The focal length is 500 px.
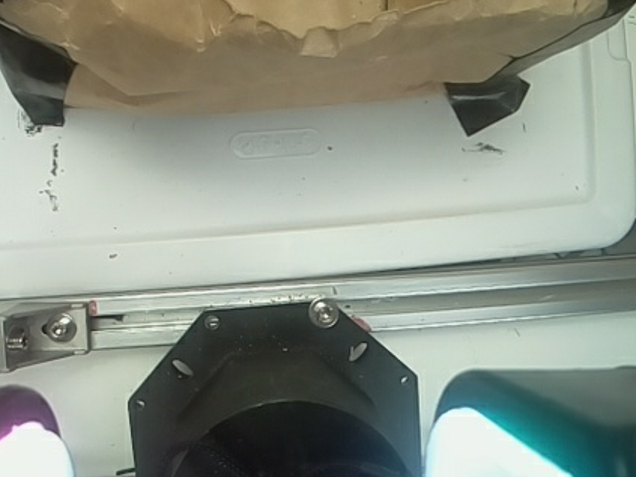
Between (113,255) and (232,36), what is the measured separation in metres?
0.172

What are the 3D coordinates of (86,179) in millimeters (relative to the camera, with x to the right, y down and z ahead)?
(-133, -34, 271)

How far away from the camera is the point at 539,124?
0.305m

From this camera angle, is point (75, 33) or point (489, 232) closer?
point (75, 33)

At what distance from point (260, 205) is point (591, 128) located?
0.657 feet

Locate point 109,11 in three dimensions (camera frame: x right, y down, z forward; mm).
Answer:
(-64, -72, 146)

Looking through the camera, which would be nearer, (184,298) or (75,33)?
(75,33)

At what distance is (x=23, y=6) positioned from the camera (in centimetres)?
15.5

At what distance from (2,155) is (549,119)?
0.322 metres

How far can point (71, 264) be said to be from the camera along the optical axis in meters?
0.270

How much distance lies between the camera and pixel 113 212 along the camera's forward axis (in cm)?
27.4

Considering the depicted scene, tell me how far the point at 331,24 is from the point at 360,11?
18 mm

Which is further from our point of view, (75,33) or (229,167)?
(229,167)

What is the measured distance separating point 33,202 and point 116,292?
7.2cm

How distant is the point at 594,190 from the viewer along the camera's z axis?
0.310 meters

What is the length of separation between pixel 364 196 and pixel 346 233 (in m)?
0.024

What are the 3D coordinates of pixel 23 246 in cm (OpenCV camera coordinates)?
(-17.1, 0.4, 26.6)

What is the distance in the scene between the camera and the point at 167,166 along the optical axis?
0.277 meters

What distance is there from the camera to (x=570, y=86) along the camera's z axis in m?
0.308

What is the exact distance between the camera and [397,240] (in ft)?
0.964

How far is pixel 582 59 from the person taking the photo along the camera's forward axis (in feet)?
1.013
